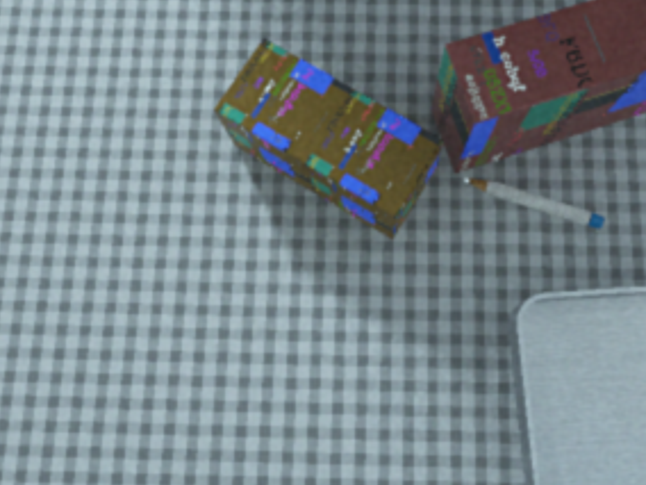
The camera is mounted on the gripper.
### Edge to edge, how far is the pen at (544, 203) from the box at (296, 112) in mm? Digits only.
19

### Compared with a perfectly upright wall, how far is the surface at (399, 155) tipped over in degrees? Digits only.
90

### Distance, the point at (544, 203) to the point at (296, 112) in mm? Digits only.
171

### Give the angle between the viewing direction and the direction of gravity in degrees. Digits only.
12

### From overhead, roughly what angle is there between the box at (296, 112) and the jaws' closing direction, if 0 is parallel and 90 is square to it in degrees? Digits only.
30

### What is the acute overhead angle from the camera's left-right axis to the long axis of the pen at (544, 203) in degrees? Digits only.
19

